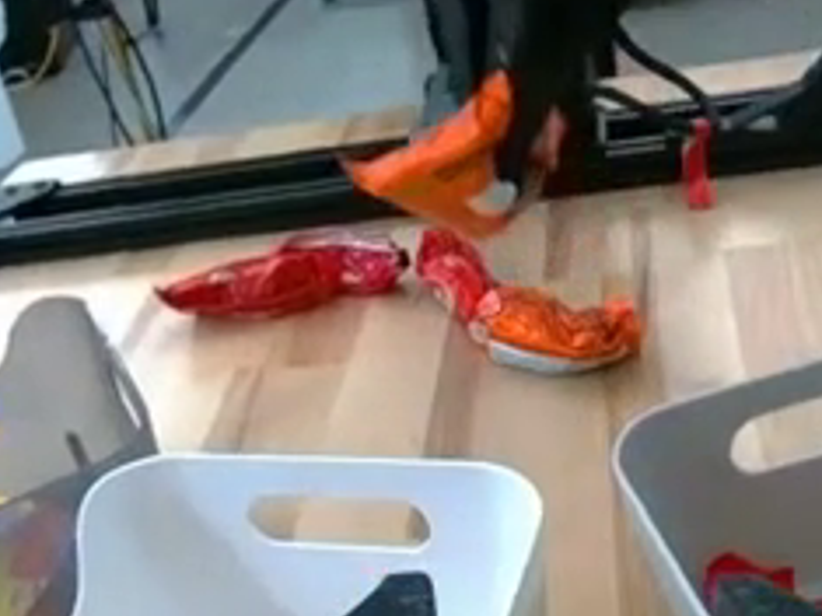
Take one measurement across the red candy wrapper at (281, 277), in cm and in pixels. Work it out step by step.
Actual size ≈ 11.8 cm
Endpoints: (169, 303), (400, 250)
Size in the image = √((400 - 169)² + (303 - 250)²) = 237 px
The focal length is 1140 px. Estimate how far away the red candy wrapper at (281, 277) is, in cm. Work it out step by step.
Distance = focal length × actual size / size in the image = 1140 × 11.8 / 237 = 56.8 cm
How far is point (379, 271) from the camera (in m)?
0.563
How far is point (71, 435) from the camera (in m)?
0.463
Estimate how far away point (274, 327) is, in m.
0.562
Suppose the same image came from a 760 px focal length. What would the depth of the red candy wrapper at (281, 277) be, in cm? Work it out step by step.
Distance = focal length × actual size / size in the image = 760 × 11.8 / 237 = 37.8 cm
